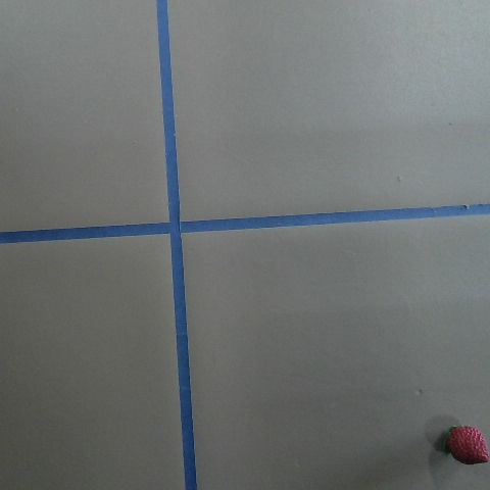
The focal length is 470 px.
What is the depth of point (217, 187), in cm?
42.3
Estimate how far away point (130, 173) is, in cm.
42.0
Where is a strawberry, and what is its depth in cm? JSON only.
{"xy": [468, 444], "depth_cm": 38.9}
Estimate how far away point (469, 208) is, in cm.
43.3
